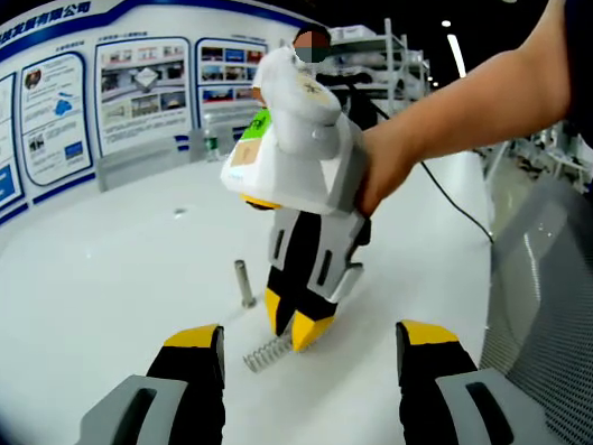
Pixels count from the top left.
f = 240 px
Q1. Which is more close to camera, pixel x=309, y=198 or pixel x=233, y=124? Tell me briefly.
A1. It's pixel x=309, y=198.

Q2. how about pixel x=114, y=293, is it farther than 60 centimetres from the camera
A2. no

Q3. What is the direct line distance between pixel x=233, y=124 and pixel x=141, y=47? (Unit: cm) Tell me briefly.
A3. Around 137.3 centimetres, point to point.

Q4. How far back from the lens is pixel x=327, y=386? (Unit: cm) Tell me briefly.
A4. The depth is 16.0 centimetres.

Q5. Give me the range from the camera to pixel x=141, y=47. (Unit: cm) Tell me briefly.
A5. 133.3 centimetres or so.

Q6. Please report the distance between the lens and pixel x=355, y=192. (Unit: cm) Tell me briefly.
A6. Somewhere near 15.6 centimetres.

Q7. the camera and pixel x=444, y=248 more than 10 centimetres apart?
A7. yes

